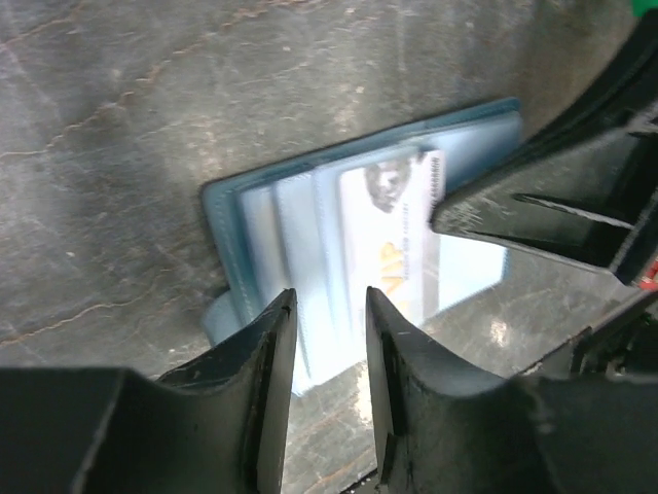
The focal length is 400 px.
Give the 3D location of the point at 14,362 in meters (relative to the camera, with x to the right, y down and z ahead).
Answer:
(-0.098, 0.035, 0.122)

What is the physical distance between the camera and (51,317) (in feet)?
0.41

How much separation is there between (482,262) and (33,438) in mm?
219

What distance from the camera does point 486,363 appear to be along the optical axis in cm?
28.2

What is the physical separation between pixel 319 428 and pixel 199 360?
0.14 meters

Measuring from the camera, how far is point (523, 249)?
18.1 centimetres

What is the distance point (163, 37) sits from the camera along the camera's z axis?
11.7cm

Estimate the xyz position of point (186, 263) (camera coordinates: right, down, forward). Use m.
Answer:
(-0.053, 0.006, 0.142)

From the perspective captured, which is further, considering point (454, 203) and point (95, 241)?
point (454, 203)

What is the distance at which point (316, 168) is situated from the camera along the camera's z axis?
0.15 m

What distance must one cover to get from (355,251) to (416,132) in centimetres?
6.0

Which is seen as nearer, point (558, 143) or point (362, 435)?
point (558, 143)

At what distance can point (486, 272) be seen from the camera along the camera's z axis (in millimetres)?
227

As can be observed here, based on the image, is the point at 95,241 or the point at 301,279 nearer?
the point at 95,241

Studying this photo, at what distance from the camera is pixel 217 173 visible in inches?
5.46

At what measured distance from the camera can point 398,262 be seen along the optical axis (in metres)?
0.19

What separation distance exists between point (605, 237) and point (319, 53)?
0.14 meters

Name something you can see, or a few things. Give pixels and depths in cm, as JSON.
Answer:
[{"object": "credit card", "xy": [396, 242], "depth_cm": 18.1}, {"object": "card holder", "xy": [231, 221], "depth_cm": 14.2}]
